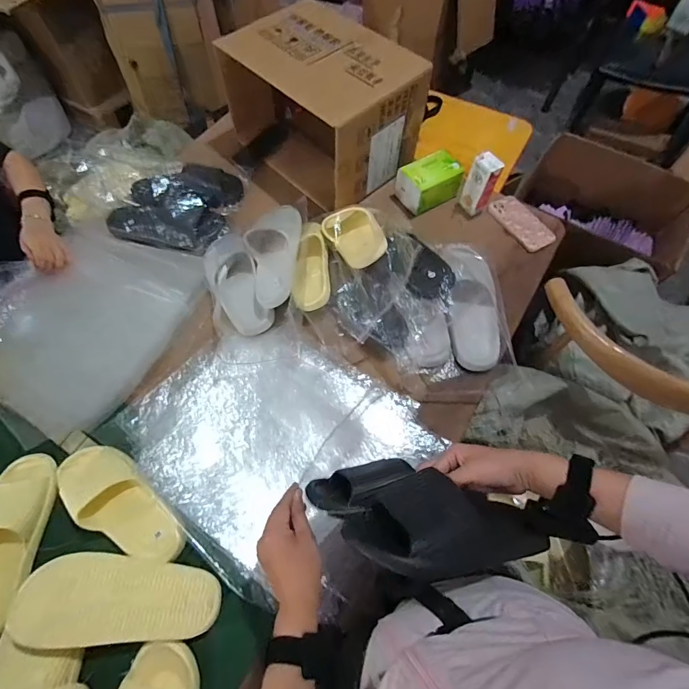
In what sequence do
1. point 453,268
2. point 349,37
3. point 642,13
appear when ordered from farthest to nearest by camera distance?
point 642,13 > point 349,37 > point 453,268

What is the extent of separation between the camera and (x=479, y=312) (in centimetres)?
75.4

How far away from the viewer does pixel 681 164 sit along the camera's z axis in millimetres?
1578

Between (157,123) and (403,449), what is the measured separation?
49.48 inches

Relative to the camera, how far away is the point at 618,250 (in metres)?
0.95

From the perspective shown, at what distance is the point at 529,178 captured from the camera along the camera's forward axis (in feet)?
4.29

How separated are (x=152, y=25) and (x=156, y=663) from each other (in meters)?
1.82

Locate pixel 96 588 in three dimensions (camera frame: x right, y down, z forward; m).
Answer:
(-0.345, 0.341, 0.533)

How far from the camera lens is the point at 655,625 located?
0.65m

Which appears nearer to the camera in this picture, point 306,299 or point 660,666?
point 660,666

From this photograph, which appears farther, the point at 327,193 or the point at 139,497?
the point at 327,193

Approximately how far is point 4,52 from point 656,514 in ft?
7.87

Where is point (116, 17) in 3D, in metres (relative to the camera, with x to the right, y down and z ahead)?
(-0.795, -1.144, 1.319)

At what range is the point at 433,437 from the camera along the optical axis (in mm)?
670

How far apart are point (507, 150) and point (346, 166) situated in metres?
0.56

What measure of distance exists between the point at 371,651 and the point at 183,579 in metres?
0.33

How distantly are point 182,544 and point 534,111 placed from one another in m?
2.28

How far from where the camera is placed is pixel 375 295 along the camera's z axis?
0.70m

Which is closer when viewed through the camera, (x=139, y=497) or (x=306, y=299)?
(x=139, y=497)

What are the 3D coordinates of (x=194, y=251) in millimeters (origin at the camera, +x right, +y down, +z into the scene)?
(-327, -203, 832)

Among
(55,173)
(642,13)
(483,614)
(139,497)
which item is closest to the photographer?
(483,614)

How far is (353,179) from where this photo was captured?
83.4cm

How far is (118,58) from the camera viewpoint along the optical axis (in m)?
1.44
